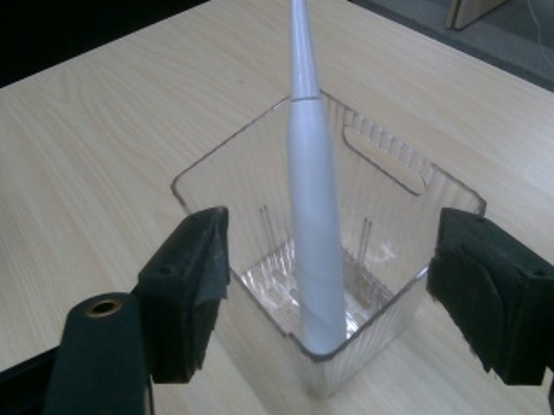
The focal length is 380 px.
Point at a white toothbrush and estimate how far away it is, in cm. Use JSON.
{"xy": [312, 215], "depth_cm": 18.6}
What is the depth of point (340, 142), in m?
0.203
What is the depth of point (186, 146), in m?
0.347
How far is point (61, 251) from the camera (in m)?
0.285
